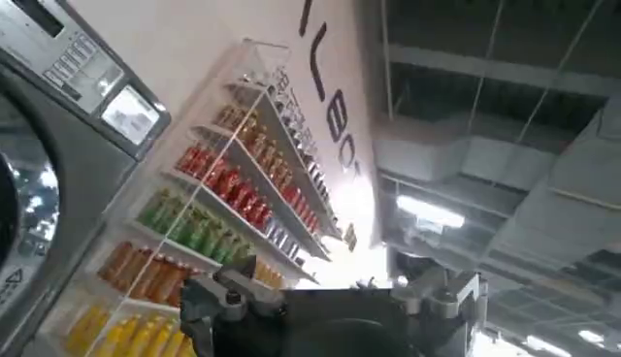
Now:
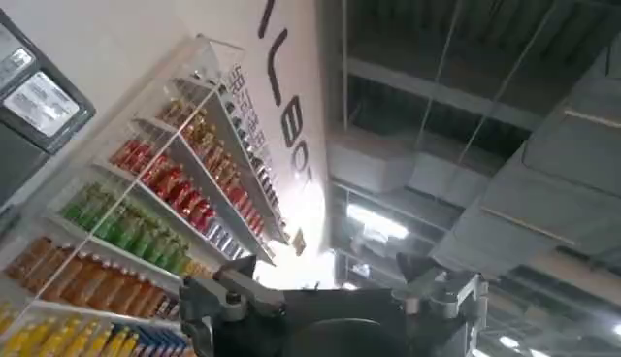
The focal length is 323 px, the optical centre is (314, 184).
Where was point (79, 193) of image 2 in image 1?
[151, 200]
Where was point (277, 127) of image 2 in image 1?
[322, 123]
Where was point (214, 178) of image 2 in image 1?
[269, 177]
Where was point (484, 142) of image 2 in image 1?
[547, 117]
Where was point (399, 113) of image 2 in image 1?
[447, 96]
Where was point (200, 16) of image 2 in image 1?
[245, 21]
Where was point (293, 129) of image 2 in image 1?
[338, 124]
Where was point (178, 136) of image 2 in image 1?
[234, 139]
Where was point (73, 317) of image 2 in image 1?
[155, 314]
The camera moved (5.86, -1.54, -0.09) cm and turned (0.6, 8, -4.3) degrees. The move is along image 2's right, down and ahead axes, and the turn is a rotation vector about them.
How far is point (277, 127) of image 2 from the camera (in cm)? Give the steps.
Match in image 1: (322, 123)
Lens distortion: small
Corrected for the turn = (322, 123) rotated by (-0.6, -8, 4.3) degrees = (281, 125)
Parallax in x = 281 - 277 = 4 px, too small to triangulate
Depth ≈ 343.0 cm
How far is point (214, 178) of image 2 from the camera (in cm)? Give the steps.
Match in image 1: (269, 177)
Lens distortion: small
Corrected for the turn = (269, 177) rotated by (-0.6, -8, 4.3) degrees = (222, 175)
Parallax in x = 222 - 214 = 8 px, too small to triangulate
Depth ≈ 213.9 cm
